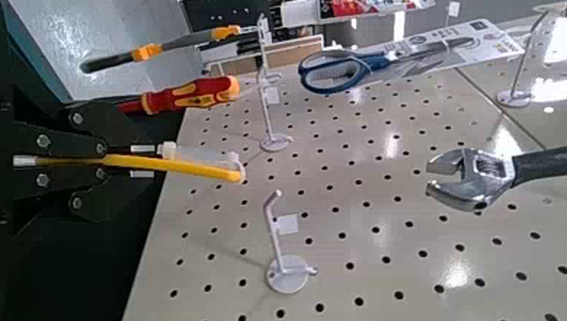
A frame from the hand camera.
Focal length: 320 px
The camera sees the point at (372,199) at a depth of 11.5 in.
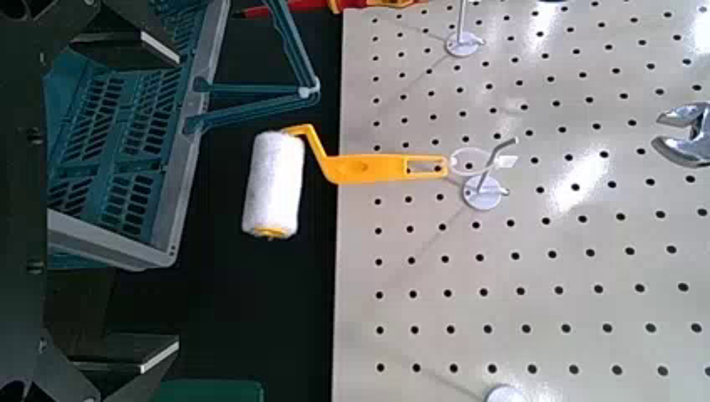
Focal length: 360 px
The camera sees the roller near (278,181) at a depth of 11.0 in.
